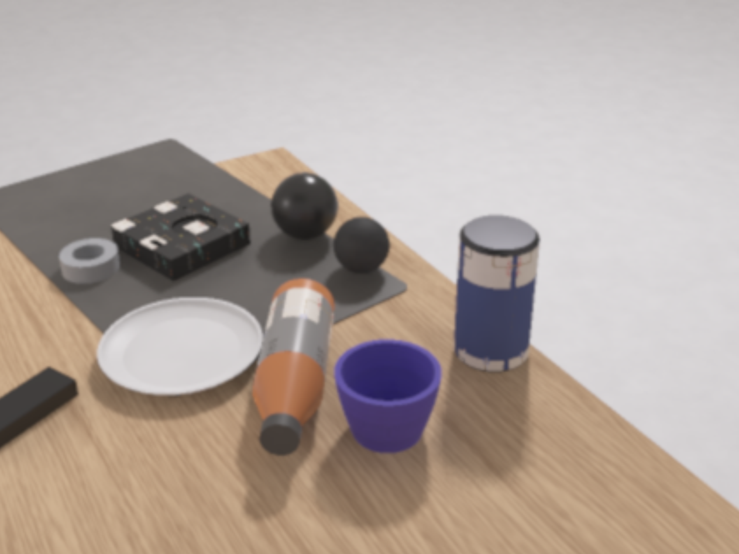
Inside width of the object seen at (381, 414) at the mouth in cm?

7

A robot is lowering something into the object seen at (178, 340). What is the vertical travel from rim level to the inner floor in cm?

1

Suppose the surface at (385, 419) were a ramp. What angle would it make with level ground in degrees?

80

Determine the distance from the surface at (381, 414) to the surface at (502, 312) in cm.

15

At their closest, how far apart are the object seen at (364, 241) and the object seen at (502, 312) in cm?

12

